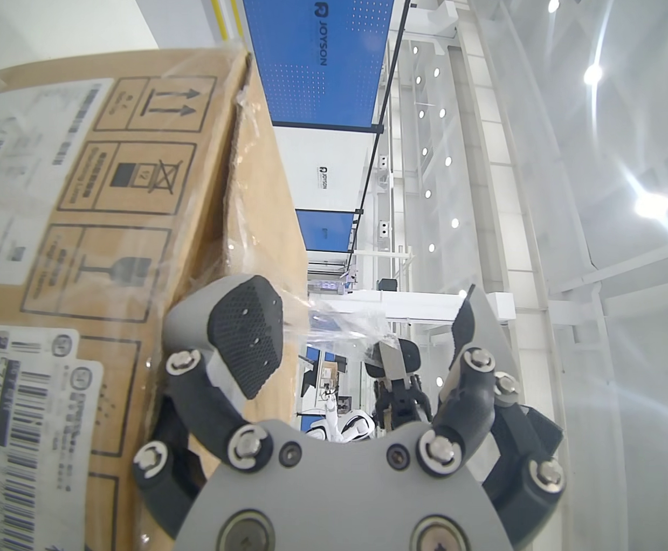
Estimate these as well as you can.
**Question:** How far is the surface at x=374, y=137 from me, looking through this camera, in m? No need to be exact. Just the number.
**Answer:** 2.4

**Question:** Please identify which of the surface at x=552, y=253 and the surface at x=426, y=240 is nearest the camera.
**Answer:** surface at x=552, y=253

**Question:** I'm trying to figure out if the surface at x=523, y=160 or the surface at x=347, y=14 is closer to the camera. Which?
**Answer:** surface at x=347, y=14

**Question:** What is the distance between the camera and the surface at x=194, y=117, in m? No need to be exact. Just the number.
**Answer:** 0.1

**Question:** What distance is there between the surface at x=194, y=117 and the surface at x=552, y=253, in m? No need to be exact. Just the number.
**Answer:** 8.2

